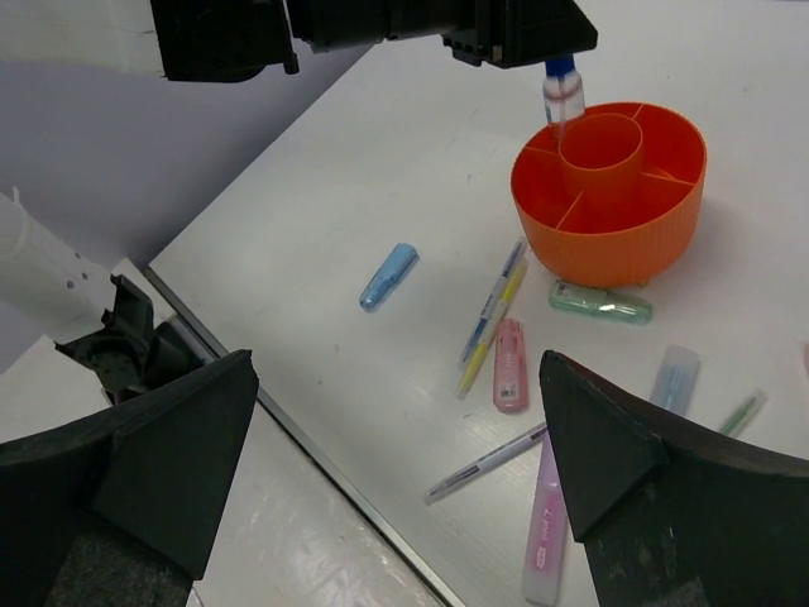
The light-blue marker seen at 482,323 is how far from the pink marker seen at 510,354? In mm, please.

48 mm

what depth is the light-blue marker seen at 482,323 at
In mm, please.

467 mm

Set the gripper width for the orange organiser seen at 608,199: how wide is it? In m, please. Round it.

0.14 m

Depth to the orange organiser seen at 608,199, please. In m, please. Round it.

0.38 m

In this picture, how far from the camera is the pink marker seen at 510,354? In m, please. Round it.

0.43 m

